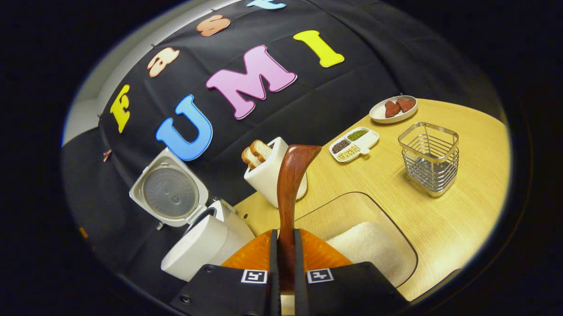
Judging by eye, the surface at (185, 92) is 58 cm from the camera.
The picture puts the white toaster at (270, 171) at a depth of 39 cm.
Relative to the camera, the surface at (396, 149) sits at a depth of 32 cm.
The camera is separated from the surface at (233, 117) by 66 cm.
The range from the camera to the wooden spoon at (291, 188) is 11 cm.
Looking at the surface at (335, 73) and the surface at (297, 178), the camera sits closer to the surface at (297, 178).
The surface at (241, 181) has a depth from the camera of 77 cm.
The surface at (401, 107) is at a depth of 40 cm.
